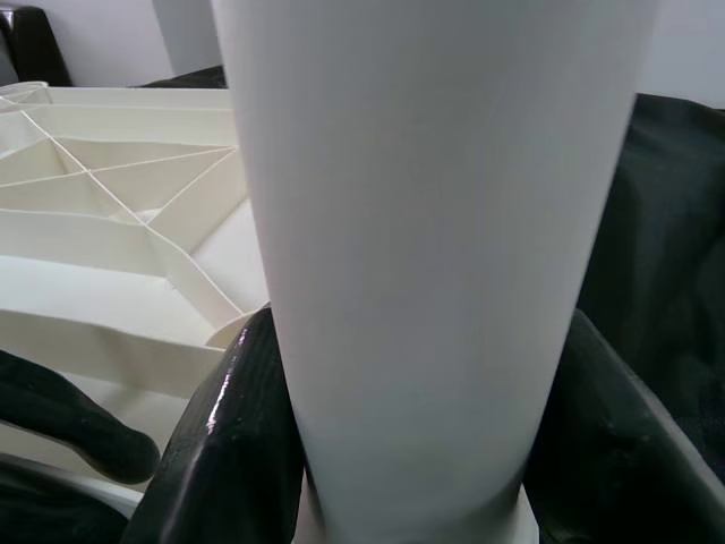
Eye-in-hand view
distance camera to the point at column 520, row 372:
5.4 centimetres.
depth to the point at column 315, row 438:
6.2 centimetres.
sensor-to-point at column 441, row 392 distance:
5.4 centimetres.
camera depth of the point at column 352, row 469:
6.1 centimetres.
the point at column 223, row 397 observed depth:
6.0 centimetres.
